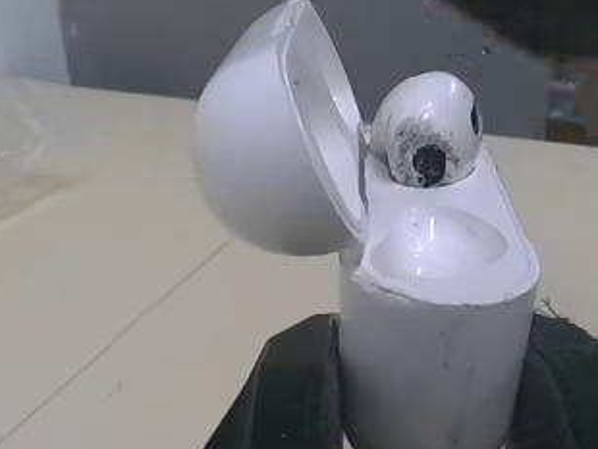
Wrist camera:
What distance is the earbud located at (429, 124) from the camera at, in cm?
Approx. 8.4 centimetres.
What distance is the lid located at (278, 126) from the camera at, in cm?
Approx. 7.1 centimetres.
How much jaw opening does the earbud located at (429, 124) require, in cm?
Approx. 1.2 centimetres.
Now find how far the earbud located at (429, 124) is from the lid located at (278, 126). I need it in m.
Approx. 0.020 metres.
